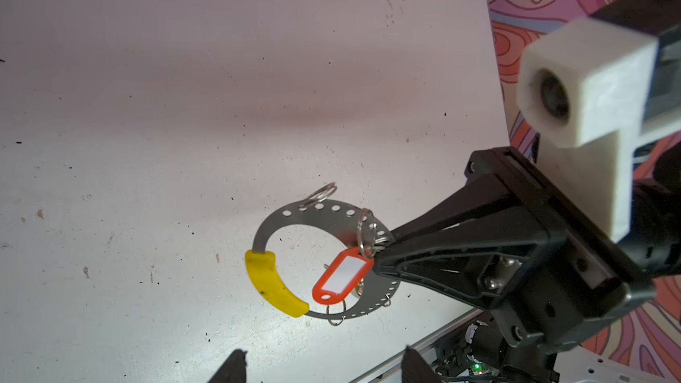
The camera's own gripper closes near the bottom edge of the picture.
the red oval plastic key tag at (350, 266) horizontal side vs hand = right
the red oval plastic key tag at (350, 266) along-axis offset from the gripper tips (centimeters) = 6
